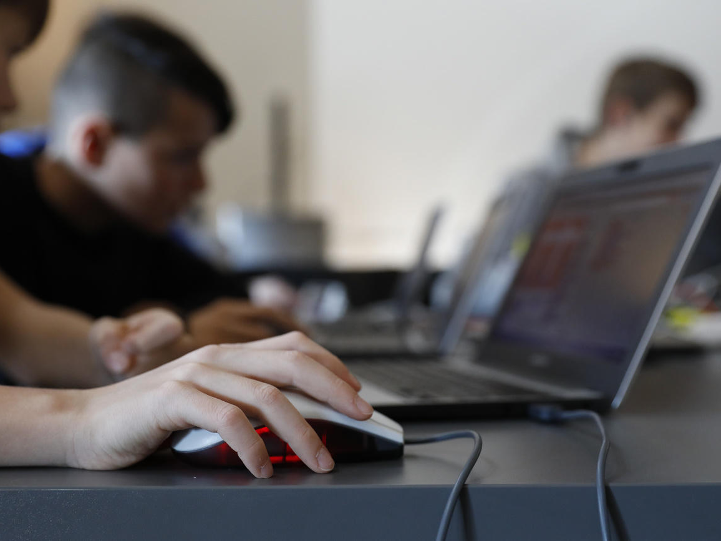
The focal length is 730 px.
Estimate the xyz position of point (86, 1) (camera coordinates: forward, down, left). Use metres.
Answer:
(3.58, -1.32, 1.35)

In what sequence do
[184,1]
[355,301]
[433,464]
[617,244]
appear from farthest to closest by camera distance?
[184,1]
[355,301]
[617,244]
[433,464]

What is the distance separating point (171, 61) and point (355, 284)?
1.47 metres

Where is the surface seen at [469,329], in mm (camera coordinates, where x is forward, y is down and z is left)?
(1319, 105, -196)

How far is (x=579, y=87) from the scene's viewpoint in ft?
14.5

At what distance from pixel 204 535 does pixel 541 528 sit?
161 mm

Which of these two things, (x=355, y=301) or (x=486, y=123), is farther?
(x=486, y=123)

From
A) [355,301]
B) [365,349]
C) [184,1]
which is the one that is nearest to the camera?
[365,349]

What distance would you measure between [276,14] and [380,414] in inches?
171

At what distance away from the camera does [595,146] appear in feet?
7.47

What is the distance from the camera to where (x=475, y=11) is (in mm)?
4493

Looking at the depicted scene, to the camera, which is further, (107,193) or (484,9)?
(484,9)

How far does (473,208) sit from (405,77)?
913mm

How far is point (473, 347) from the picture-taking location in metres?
1.23

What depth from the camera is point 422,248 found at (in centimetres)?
187

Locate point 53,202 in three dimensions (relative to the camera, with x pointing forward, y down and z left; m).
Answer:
(1.54, -0.14, 0.65)

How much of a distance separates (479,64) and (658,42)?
1026 mm

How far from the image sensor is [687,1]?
13.9ft

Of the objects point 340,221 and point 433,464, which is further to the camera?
point 340,221

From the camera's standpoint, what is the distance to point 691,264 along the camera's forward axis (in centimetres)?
194

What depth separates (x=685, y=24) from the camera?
4240 mm

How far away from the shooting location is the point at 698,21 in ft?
13.8

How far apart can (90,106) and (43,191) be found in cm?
21
